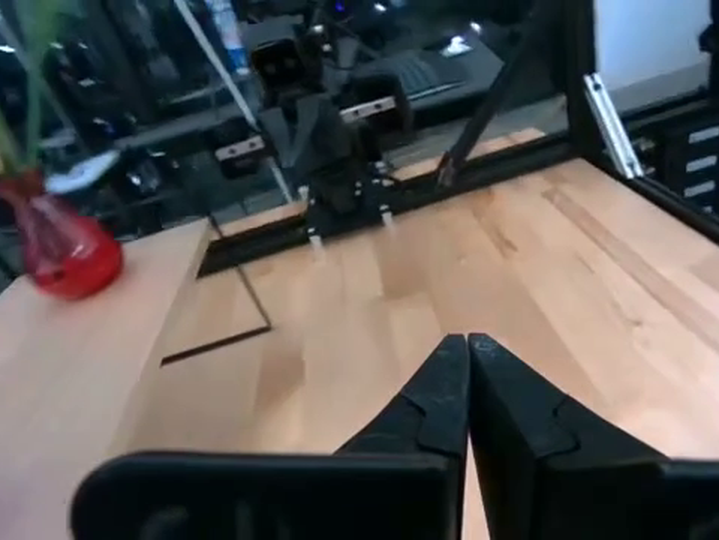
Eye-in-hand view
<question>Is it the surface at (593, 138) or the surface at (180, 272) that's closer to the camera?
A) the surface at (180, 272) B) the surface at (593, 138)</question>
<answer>A</answer>
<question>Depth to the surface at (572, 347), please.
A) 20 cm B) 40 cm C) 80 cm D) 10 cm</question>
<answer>B</answer>
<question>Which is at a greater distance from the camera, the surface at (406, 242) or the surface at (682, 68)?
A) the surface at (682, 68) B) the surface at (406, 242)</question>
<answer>A</answer>
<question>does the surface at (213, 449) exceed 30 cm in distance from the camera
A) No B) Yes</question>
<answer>B</answer>
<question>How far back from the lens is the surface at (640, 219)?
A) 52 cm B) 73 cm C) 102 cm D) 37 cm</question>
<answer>A</answer>
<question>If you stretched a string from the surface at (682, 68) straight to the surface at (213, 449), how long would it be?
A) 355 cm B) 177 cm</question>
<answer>A</answer>
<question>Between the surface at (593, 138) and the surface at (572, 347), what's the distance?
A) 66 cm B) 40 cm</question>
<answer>B</answer>
